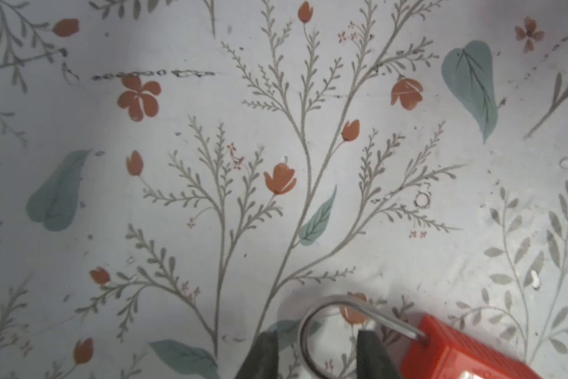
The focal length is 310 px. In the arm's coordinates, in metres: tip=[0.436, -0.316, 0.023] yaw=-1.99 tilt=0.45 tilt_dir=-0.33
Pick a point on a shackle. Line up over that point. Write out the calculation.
Shackle: at (305, 329)
Spot straight below the gripper: (316, 315)
Gap right in the picture ≈ -0.004 m
Gap up in the picture ≈ -0.005 m
Picture right, in the arm's axes = (cos(yaw), sin(yaw)) = (cos(-1.99), sin(-1.99)) = (-0.407, -0.913)
Picture up, in the arm's axes = (-sin(yaw), cos(yaw)) = (0.913, -0.407)
Move = gap right · picture right + gap up · picture up = -0.004 · (-0.407, -0.913) + (-0.005) · (0.913, -0.407) = (-0.003, 0.006) m
Target = tip + move = (0.436, -0.316) + (-0.003, 0.006) = (0.433, -0.310) m
Length of the move = √((-0.003)² + 0.006²) = 0.007 m
Lined up before moving (within 0.02 m)? 0.007 < 0.02, so yes
